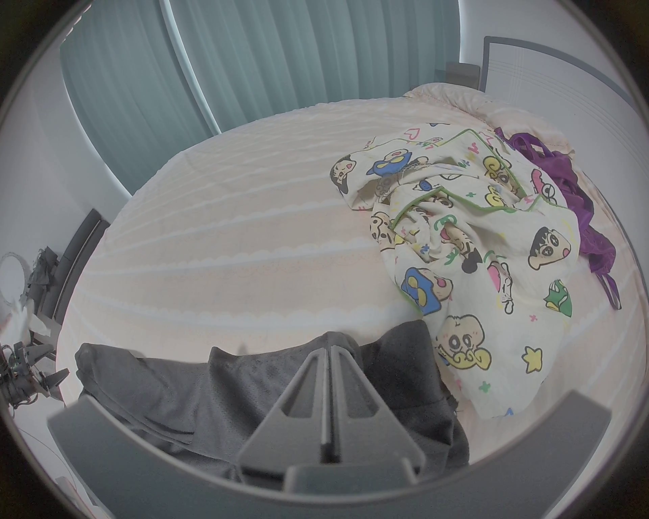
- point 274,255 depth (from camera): 200 mm.
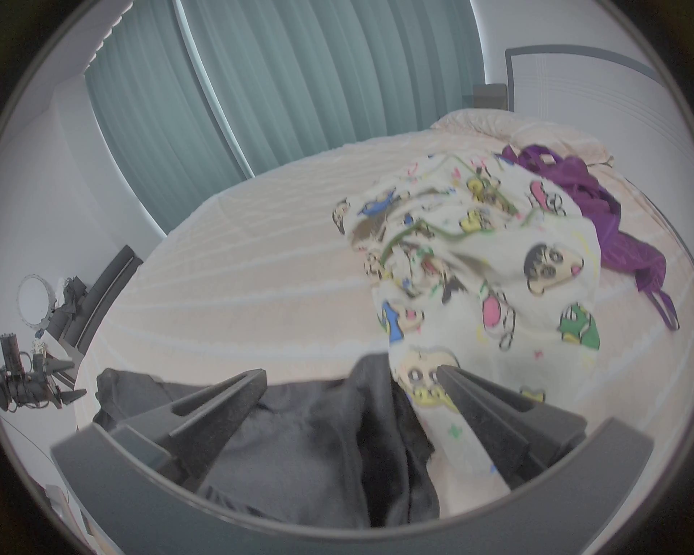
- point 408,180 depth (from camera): 184 mm.
